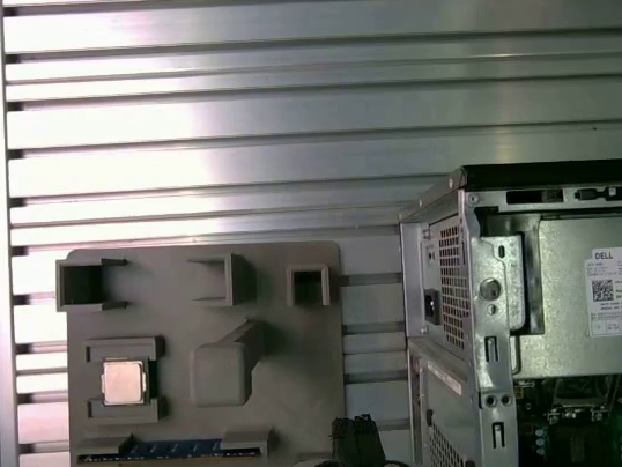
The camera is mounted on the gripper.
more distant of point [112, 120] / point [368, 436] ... point [112, 120]
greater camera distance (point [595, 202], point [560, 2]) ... point [560, 2]
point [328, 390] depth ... 361 mm
